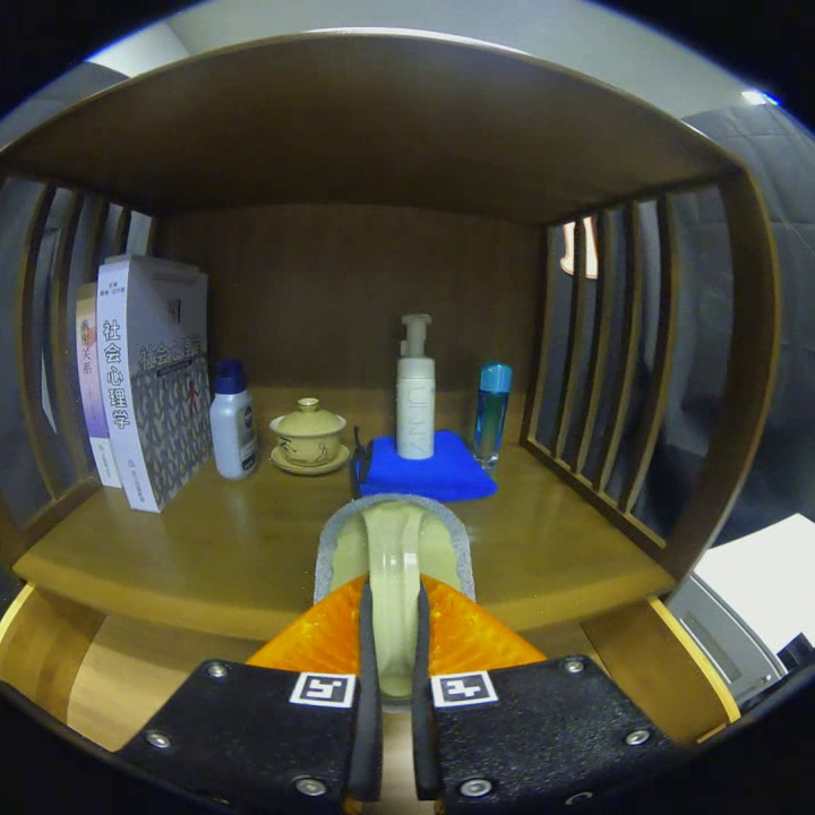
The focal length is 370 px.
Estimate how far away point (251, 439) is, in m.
0.373
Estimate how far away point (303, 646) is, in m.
0.080
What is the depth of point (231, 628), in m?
0.177
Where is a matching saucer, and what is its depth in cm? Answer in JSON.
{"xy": [344, 451], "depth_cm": 41.3}
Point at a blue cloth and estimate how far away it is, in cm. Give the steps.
Pixel: (445, 477)
Endpoints: (368, 466), (481, 466)
Size in the image = 481 - 368 = 113 px
Real size ≈ 11.8 cm
Distance from the camera = focal length · real size / size in the image = 370 · 11.8 / 113 = 38.6 cm
